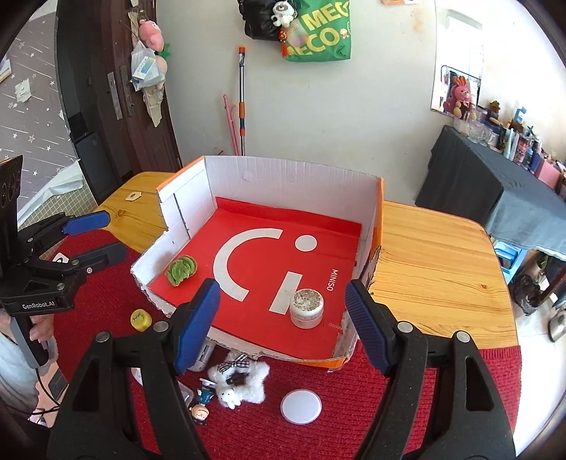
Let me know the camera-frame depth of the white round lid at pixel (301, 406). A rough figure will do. Roughly 15 centimetres
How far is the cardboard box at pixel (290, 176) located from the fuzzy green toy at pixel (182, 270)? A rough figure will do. Roughly 20 centimetres
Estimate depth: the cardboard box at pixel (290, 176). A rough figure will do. Roughly 31 centimetres
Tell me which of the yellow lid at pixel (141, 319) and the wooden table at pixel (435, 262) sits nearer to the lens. The yellow lid
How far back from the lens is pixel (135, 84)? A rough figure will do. Roughly 72 centimetres
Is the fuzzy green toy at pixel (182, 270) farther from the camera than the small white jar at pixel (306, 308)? Yes
